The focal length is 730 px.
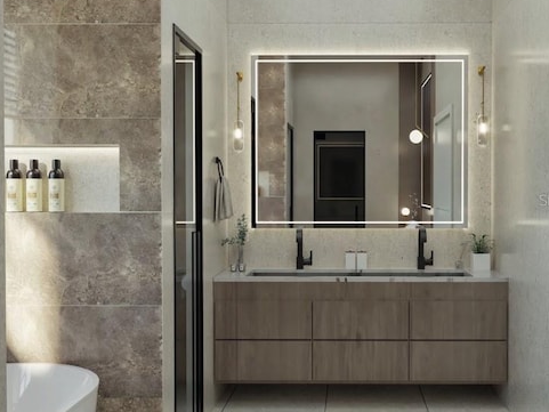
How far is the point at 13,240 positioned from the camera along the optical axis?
9.99 ft

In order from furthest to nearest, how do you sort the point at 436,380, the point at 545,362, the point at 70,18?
the point at 436,380
the point at 545,362
the point at 70,18

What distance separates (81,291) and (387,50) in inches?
111

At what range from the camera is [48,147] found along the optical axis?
3130mm

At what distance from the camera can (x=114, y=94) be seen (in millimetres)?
3002

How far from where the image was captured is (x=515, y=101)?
4.19m

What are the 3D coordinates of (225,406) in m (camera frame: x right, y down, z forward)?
(-0.30, 1.24, 4.51)

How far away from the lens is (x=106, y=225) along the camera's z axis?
3028 mm

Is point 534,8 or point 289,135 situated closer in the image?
point 534,8

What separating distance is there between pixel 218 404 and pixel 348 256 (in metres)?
1.27

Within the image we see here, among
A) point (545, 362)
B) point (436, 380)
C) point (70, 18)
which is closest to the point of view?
point (70, 18)

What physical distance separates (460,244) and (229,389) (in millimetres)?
1808

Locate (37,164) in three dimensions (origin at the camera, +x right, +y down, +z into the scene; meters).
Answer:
(-1.02, -0.18, 3.08)

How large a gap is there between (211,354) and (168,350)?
48.4 inches

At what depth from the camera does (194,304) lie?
3880 mm

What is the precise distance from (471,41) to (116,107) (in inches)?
110

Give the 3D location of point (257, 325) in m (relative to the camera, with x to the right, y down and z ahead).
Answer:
(-0.10, 0.73, 4.43)

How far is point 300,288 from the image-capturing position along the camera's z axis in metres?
4.42

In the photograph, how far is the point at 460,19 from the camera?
4.86 m

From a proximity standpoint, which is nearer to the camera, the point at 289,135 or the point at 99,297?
the point at 99,297

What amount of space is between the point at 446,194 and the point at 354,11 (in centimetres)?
137

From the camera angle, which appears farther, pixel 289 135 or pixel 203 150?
pixel 289 135

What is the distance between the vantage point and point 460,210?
4878 mm
